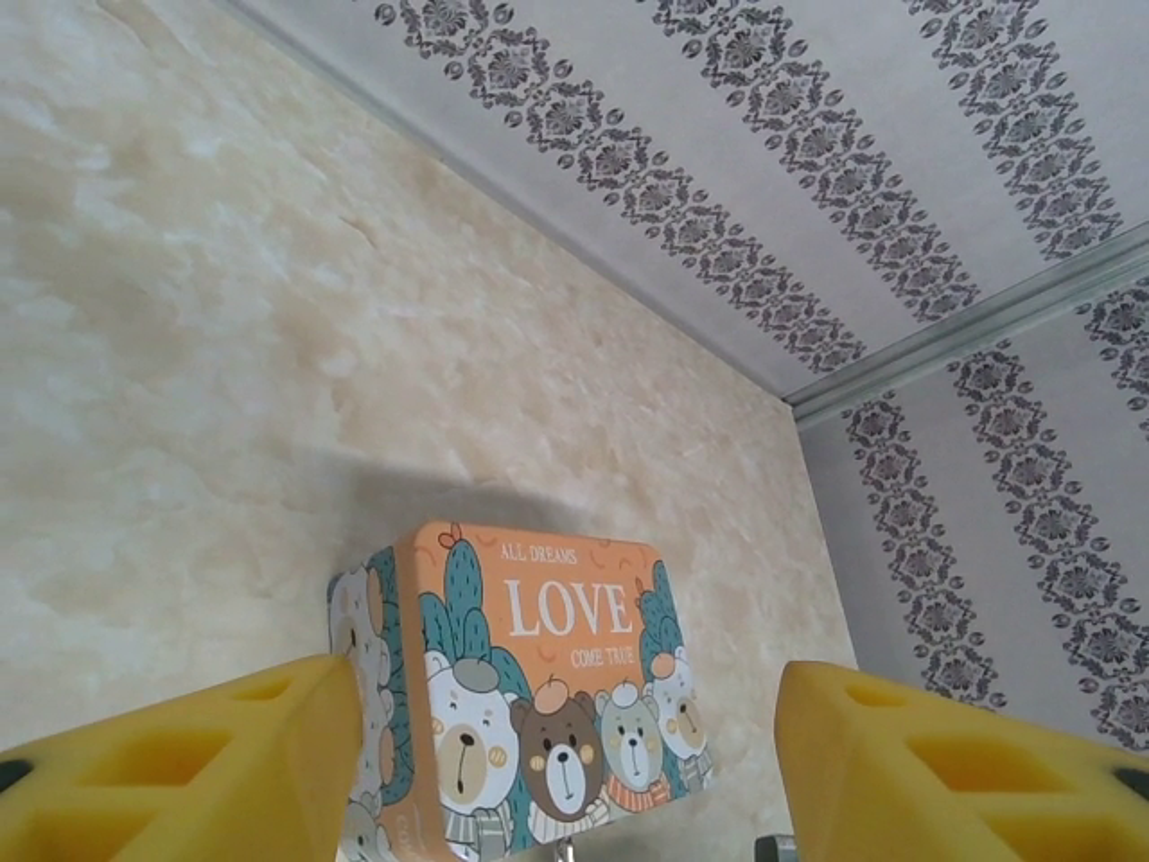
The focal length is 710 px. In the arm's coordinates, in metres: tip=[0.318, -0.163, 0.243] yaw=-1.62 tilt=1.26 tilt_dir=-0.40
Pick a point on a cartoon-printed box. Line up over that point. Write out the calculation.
Cartoon-printed box: pixel (532, 719)
Going straight down, the gripper lands at: (27, 848)
Gap right in the image: about 0.142 m
Gap up in the image: about 0.054 m
Image right, in the arm's axes = (cos(yaw), sin(yaw)) = (cos(-1.62), sin(-1.62)) = (-0.049, -0.999)
Image up, in the arm's axes = (-sin(yaw), cos(yaw)) = (0.999, -0.049)
Move = gap right * image right + gap up * image up = 0.142 * (-0.049, -0.999) + 0.054 * (0.999, -0.049) = (0.047, -0.145) m
Goal = tip + move = (0.318, -0.163) + (0.047, -0.145) = (0.365, -0.308) m
Distance to move = sqrt(0.047^2 + (-0.145)^2) = 0.152 m
Lined up already (within 0.02 m)? 0.152 >= 0.02, so no
